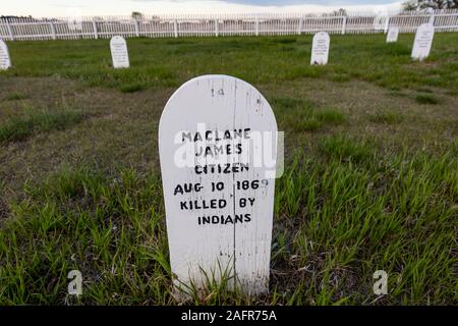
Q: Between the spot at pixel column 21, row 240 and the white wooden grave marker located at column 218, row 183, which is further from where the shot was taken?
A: The spot at pixel column 21, row 240 is deeper.
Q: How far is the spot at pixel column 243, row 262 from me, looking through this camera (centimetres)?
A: Roughly 121.3 centimetres.
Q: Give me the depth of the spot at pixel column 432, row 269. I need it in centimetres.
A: Depth: 126.1 centimetres.
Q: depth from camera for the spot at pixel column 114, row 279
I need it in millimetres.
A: Looks like 1229 millimetres.
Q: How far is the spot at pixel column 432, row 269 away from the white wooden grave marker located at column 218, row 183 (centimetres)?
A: Estimated: 80.5 centimetres.
